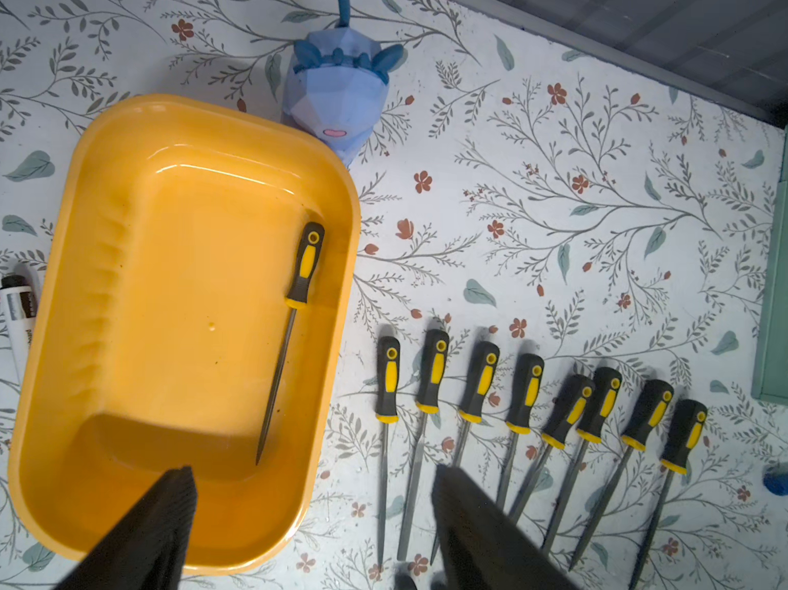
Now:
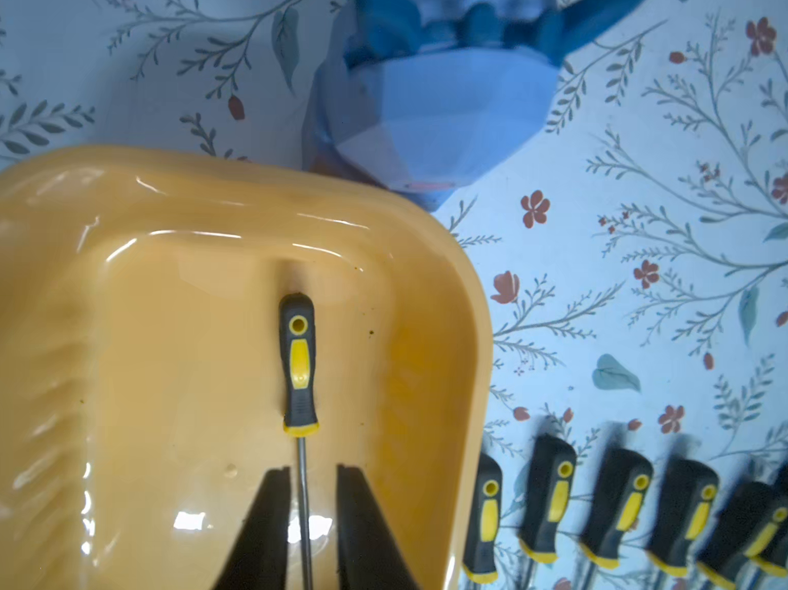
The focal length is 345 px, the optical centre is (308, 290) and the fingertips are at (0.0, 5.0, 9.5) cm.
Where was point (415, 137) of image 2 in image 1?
[320, 102]
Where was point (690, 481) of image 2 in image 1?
[527, 365]
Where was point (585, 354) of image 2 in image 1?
[458, 278]
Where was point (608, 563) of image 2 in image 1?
[474, 419]
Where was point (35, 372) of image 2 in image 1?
[105, 233]
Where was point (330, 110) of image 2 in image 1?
[288, 96]
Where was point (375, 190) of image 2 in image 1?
[308, 135]
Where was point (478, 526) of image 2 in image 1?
[384, 382]
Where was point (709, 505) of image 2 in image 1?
[539, 380]
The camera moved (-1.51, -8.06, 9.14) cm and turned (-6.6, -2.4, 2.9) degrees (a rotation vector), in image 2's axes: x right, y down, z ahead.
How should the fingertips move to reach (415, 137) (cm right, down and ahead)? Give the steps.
Same point in image 1: (320, 102)
Lens distortion: small, but non-square pixels can throw off triangulation
Depth by eye ≈ 7.6 cm
Right of the camera ≈ 2.4 cm
Down from the camera ≈ -3.2 cm
From the fingertips = (right, down, depth) − fingertips = (2.4, -3.2, 7.6) − (0.0, 5.0, 9.5) = (2.4, -8.2, -1.9) cm
Between the fingers? no
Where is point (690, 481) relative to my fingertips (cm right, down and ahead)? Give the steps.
Same point in image 1: (527, 365)
Lens distortion: small
Corrected for the turn = (527, 365) rotated by (6.6, 2.4, -2.9) degrees = (547, 314)
Parallax in y = 314 − 481 = -167 px
Pixels from centre = 314 − 290 = 24 px
Depth = (focal length × move down − pixels from centre × move ahead) ÷ parallax = (345 × (-8.06) − 24 × 9.14) ÷ (-167) = (-2780.7 − 219.36) ÷ (-167) = -3000.06 ÷ (-167) = 18.0 cm
Right of the camera ≈ 20.0 cm
Down from the camera ≈ 9.3 cm
From the fingertips = (right, down, depth) − fingertips = (20.0, 9.3, 18.0) − (0.0, 5.0, 9.5) = (20.0, 4.3, 8.5) cm
Between the fingers? no
